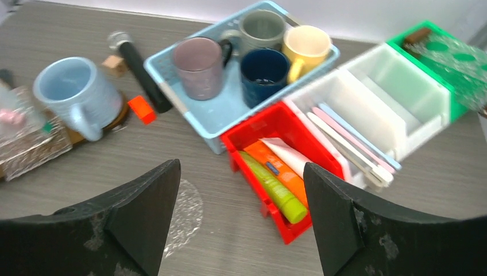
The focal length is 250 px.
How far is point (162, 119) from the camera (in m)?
0.48
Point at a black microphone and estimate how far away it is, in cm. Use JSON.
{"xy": [120, 41], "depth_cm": 52.3}
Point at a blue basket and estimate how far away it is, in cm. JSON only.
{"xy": [215, 114], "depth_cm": 48.1}
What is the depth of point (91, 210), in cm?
7.6
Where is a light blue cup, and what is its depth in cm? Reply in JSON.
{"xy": [88, 95], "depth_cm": 38.2}
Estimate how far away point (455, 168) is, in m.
0.43
